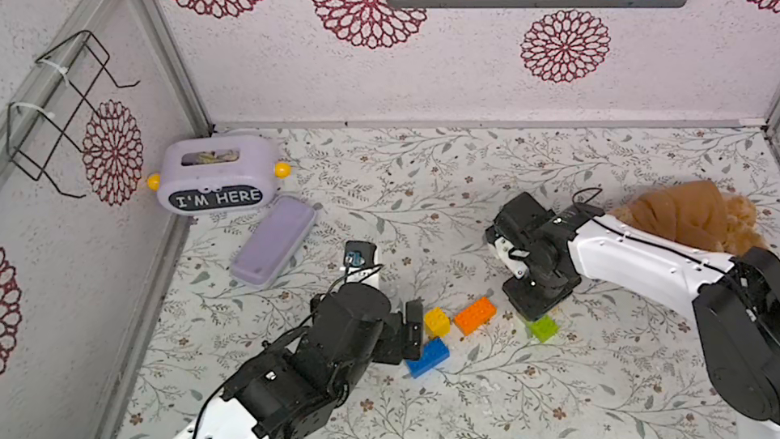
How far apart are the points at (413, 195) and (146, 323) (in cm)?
49.5
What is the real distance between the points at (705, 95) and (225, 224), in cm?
97.4
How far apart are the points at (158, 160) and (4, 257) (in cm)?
35.7
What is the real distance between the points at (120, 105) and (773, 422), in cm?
101.8
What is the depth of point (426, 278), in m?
1.015
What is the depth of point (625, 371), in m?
0.916
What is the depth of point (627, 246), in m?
0.626
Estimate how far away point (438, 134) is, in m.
1.235
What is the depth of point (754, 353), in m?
0.511
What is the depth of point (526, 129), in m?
1.241
